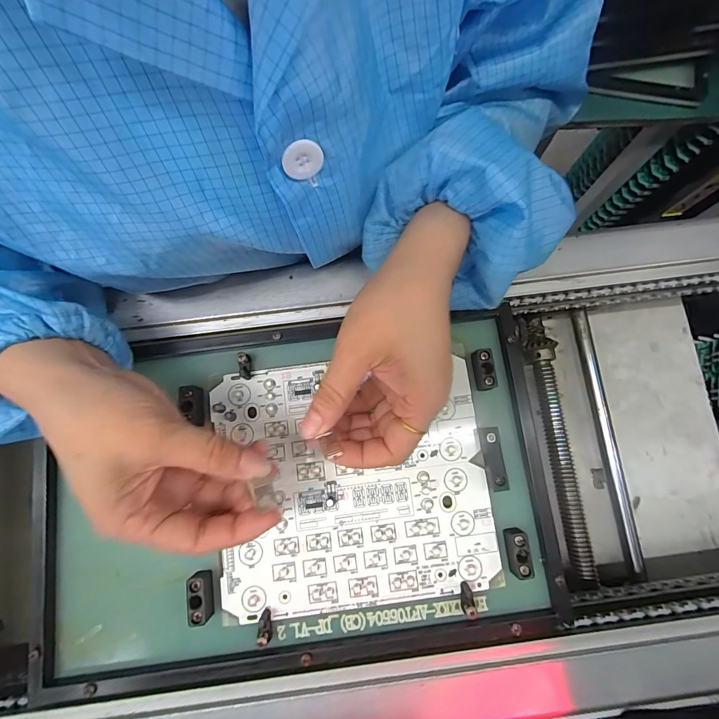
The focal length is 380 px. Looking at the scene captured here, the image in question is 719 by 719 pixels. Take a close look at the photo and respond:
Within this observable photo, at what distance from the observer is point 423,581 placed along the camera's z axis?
0.261 m

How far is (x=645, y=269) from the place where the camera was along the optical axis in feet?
0.992

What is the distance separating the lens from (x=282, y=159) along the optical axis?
0.180m

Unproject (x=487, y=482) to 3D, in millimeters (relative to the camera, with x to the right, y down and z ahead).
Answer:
(94, 91, 274)

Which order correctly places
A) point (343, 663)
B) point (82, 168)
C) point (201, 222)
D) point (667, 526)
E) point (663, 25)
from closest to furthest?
point (82, 168) < point (201, 222) < point (343, 663) < point (667, 526) < point (663, 25)

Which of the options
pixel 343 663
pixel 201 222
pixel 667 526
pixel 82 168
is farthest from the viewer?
pixel 667 526

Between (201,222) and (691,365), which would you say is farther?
(691,365)

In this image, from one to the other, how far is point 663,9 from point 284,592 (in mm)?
788

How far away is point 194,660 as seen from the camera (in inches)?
9.93

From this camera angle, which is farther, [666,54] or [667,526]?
[666,54]

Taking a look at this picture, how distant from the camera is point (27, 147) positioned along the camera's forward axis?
0.160 meters

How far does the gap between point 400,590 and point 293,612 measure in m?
0.076

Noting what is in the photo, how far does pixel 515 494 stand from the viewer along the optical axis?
0.273 metres

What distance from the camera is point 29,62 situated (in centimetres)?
13.8

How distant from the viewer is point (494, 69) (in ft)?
0.760

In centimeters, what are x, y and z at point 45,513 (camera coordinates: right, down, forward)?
(-22.0, 10.9, 26.7)

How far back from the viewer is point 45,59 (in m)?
0.139

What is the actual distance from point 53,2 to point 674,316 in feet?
1.736

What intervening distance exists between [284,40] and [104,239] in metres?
0.128

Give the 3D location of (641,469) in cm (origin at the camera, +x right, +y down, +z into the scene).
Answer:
(29.2, 11.4, 38.1)

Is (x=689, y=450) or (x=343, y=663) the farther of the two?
(x=689, y=450)

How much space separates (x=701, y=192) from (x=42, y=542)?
98.2 centimetres

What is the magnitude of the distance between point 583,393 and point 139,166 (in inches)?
16.42
